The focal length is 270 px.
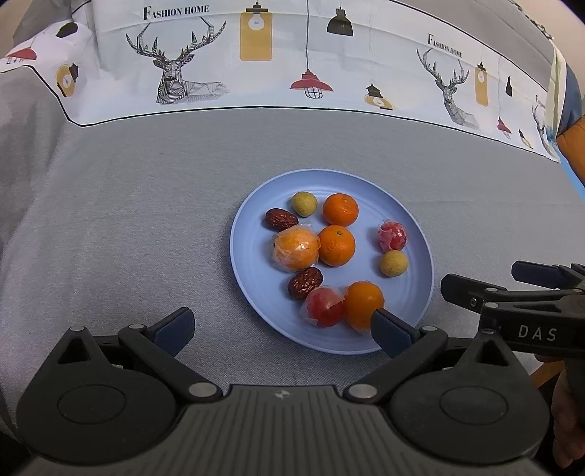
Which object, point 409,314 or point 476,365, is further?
point 409,314

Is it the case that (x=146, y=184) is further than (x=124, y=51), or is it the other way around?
(x=124, y=51)

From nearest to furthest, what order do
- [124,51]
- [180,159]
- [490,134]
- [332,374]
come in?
1. [332,374]
2. [180,159]
3. [124,51]
4. [490,134]

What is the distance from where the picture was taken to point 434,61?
0.478 meters

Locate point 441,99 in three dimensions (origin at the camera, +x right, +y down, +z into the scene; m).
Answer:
(0.379, -0.352, 0.512)

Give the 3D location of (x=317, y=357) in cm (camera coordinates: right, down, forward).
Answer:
(2.6, 9.4, 21.1)

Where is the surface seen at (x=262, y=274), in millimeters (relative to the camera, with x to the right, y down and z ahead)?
(-21, 26, 242)

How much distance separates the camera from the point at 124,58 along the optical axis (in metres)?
0.363

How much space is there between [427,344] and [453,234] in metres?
0.293

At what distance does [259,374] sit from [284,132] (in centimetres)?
31.7

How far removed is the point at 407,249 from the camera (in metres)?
0.273

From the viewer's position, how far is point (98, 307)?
0.662 ft

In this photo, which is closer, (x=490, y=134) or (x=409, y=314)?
(x=409, y=314)

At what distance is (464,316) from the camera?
0.247 meters

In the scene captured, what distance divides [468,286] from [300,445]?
15.2cm

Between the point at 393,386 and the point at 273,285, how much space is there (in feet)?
0.596

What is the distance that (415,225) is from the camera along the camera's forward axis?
10.83 inches

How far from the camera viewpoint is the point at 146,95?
38.3cm

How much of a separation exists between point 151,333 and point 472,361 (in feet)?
0.377

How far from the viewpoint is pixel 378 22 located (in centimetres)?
41.5

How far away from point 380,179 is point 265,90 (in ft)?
0.843

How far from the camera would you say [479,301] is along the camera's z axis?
13.1cm

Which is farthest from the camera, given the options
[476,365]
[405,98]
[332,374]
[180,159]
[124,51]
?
[405,98]
